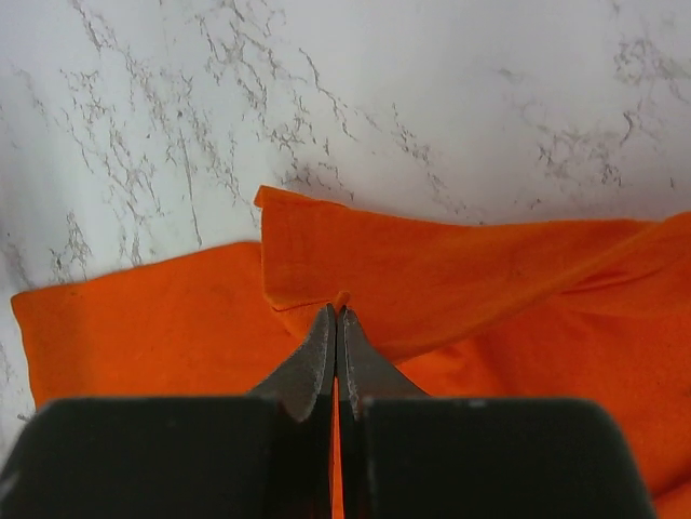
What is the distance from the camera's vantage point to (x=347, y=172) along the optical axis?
0.251 meters

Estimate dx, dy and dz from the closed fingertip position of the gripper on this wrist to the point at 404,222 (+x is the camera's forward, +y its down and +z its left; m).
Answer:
(0.084, -0.042, -0.035)

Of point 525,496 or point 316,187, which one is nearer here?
point 525,496

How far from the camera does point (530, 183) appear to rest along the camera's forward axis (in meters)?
0.206

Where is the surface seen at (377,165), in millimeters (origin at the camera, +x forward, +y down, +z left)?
(242, -54, -19)

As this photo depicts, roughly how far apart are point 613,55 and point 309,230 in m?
0.173

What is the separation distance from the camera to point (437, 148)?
225 millimetres

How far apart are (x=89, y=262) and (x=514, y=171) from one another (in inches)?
13.95

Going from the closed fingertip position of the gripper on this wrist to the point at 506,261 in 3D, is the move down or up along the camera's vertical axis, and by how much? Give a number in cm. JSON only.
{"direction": "up", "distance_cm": 2.0}

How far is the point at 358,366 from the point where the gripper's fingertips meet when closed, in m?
0.056

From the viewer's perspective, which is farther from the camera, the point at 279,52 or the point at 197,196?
the point at 197,196

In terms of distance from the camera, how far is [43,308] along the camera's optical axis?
40.9cm

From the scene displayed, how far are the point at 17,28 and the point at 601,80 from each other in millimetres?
480

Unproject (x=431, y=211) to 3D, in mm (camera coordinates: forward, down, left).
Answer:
(230, -27, -48)

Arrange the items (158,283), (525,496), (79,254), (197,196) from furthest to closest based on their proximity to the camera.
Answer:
(79,254) > (158,283) > (197,196) > (525,496)

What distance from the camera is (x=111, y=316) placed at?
0.362m

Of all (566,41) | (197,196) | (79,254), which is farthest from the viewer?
(79,254)

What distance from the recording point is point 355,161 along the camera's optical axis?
0.812 ft

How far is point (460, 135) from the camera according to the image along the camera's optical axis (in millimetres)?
219

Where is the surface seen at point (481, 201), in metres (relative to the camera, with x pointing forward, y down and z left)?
(0.218, -0.030, -0.071)

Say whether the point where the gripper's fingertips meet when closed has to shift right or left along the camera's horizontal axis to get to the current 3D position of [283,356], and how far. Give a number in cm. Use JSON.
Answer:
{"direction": "left", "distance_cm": 3.8}

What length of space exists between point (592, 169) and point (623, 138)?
0.017 metres

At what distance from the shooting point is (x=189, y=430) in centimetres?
3.3

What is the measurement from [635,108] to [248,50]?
222 mm

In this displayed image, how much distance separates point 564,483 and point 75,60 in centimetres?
44.7

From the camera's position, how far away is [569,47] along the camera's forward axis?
19.3 cm

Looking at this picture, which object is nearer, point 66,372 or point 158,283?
point 158,283
